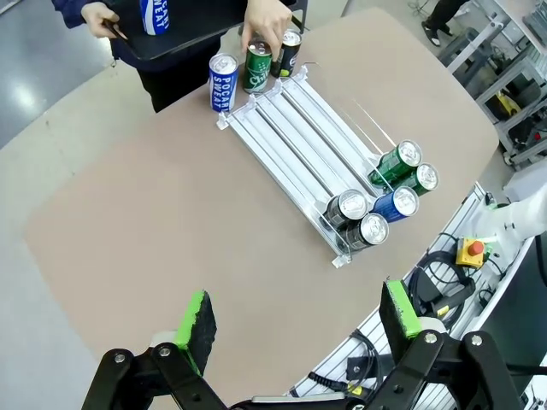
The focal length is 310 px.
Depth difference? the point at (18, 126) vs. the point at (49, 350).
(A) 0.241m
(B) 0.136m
A

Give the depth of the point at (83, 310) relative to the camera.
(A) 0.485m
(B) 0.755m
A

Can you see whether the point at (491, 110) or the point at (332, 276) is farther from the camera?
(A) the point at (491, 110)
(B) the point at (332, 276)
A

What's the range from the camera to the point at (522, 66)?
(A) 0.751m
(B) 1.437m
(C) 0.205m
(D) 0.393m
B

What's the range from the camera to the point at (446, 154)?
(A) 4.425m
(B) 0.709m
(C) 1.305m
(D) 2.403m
B

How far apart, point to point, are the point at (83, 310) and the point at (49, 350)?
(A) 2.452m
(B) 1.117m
B

